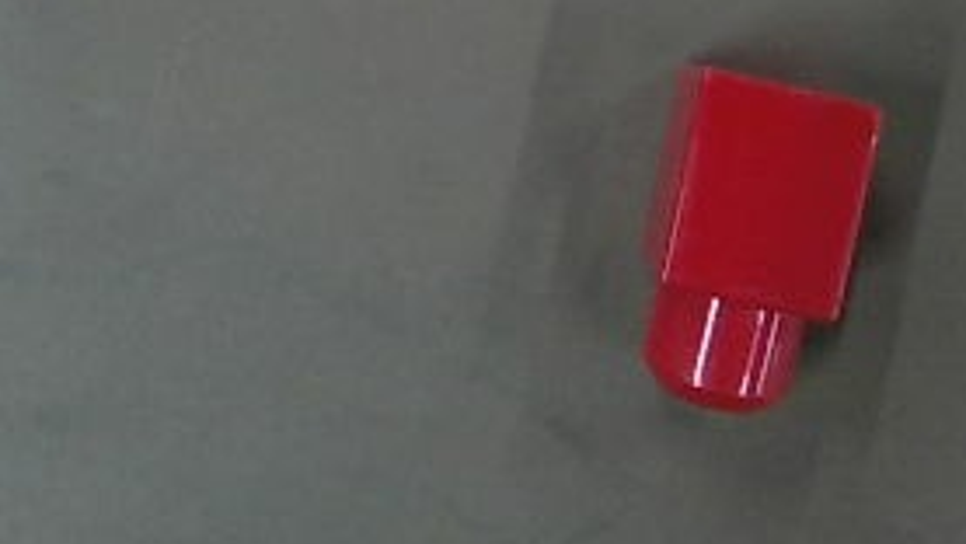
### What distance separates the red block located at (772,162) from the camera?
Approximately 25.4cm

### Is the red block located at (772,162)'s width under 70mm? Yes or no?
Yes

